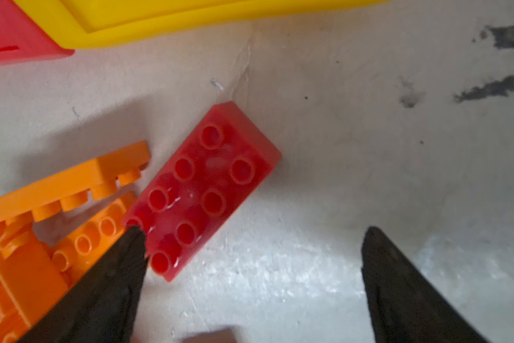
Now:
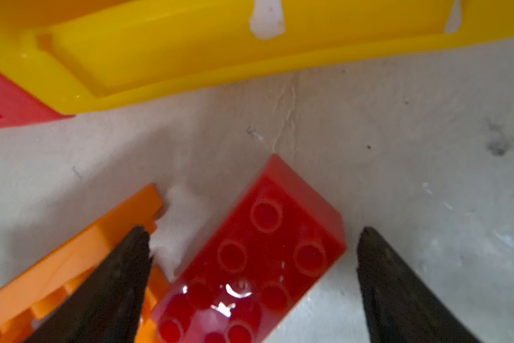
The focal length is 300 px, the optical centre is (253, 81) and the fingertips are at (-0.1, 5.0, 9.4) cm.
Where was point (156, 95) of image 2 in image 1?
[133, 36]
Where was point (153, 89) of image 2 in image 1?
[129, 28]
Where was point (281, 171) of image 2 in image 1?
[230, 109]
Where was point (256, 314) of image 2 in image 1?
[200, 216]
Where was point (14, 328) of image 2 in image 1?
[16, 222]
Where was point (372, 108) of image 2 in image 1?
[310, 66]
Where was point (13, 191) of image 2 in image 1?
[25, 125]
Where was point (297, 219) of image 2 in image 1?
[234, 140]
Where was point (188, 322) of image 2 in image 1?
[149, 222]
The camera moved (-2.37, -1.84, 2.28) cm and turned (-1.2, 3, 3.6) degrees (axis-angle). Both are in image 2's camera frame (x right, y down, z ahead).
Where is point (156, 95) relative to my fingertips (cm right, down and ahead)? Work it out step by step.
Same point in image 1: (133, 36)
Lens distortion: small
With the camera's turn undone = (133, 36) rotated by (1.2, -3, -3.6) degrees = (111, 37)
Parallax in y = 37 - 95 = -58 px
Pixels from centre = 37 - 81 = -44 px
Depth = (focal length * move down - pixels from centre * move ahead) / parallax = (300 * (-1.84) - (-44) * 2.28) / (-58) = (-552 - (-100.32)) / (-58) = -451.68 / (-58) = 7.8 cm
Right of the camera = (x - centre x) * depth / focal length = (156 - 253) * 7.8 / 300 = -2.5 cm
Down from the camera = (y - centre y) * depth / focal length = (95 - 81) * 7.8 / 300 = 0.4 cm
Offset = (right, down, depth) - fingertips = (-2.5, 0.4, 7.8) - (-0.1, 5.0, 9.4) = (-2.4, -4.6, -1.6) cm
Between the fingers? no
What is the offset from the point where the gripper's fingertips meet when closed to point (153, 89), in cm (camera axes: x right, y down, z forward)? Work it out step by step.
Same point in image 1: (129, 28)
Lens distortion: small
With the camera's turn undone = (129, 28) rotated by (1.2, -3, -3.6) degrees = (106, 29)
Parallax in y = 29 - 89 = -60 px
Pixels from centre = 29 - 81 = -52 px
Depth = (focal length * move down - pixels from centre * move ahead) / parallax = (300 * (-1.84) - (-52) * 2.28) / (-60) = (-552 - (-118.56)) / (-60) = -433.44 / (-60) = 7.2 cm
Right of the camera = (x - centre x) * depth / focal length = (153 - 253) * 7.2 / 300 = -2.4 cm
Down from the camera = (y - centre y) * depth / focal length = (89 - 81) * 7.2 / 300 = 0.2 cm
Offset = (right, down, depth) - fingertips = (-2.4, 0.2, 7.2) - (-0.1, 5.0, 9.4) = (-2.3, -4.8, -2.2) cm
Between the fingers? no
